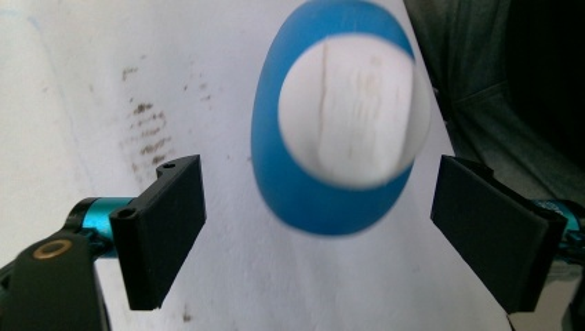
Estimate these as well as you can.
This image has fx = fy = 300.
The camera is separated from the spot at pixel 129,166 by 25.4 centimetres.
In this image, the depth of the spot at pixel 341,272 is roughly 25.4 centimetres.
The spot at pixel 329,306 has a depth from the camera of 25.3 centimetres.
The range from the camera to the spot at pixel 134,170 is 25.4 centimetres.
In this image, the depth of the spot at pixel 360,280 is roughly 25.4 centimetres.
